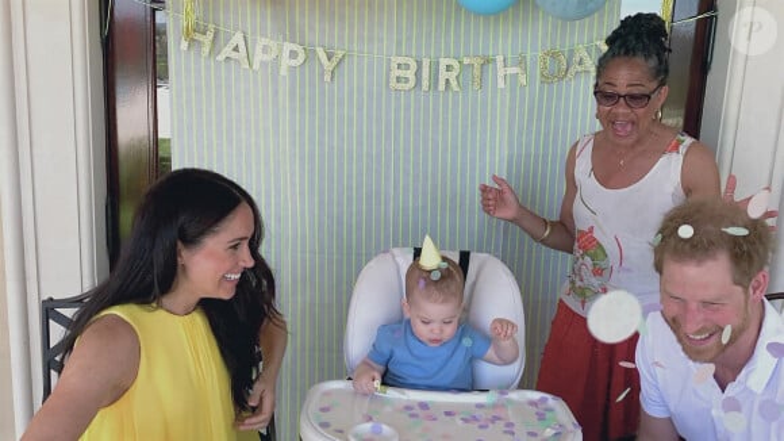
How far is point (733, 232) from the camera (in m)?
1.05
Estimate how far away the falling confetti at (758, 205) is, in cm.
109.3
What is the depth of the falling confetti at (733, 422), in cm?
115.6
